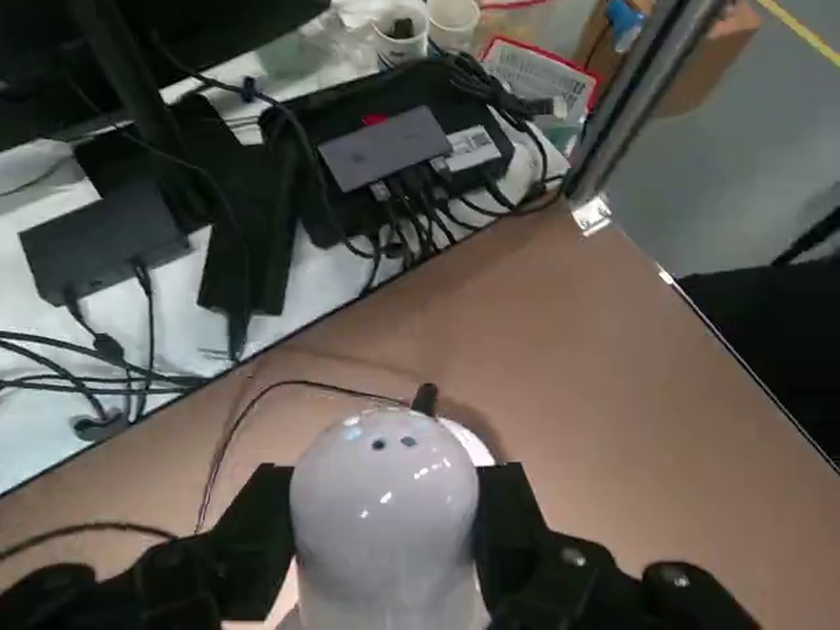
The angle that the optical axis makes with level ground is 67 degrees.
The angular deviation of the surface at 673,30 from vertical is 4 degrees.
